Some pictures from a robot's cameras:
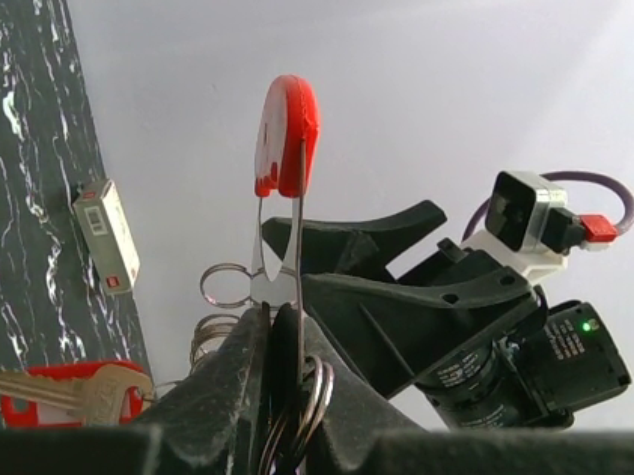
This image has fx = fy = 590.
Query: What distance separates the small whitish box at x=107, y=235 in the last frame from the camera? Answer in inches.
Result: 24.5
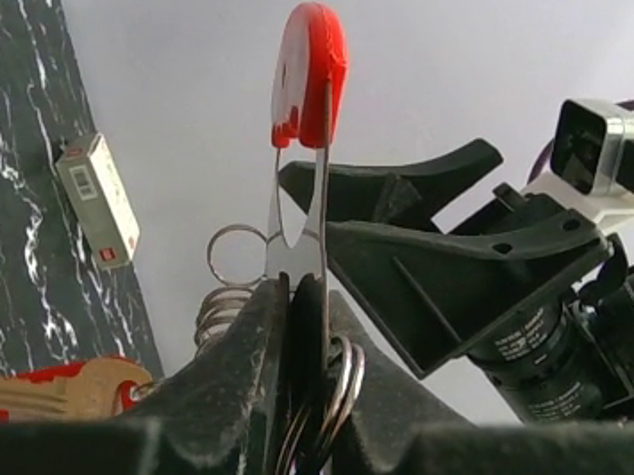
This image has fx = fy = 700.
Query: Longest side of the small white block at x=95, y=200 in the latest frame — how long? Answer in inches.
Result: 4.9
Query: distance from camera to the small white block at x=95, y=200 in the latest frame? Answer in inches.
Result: 24.5
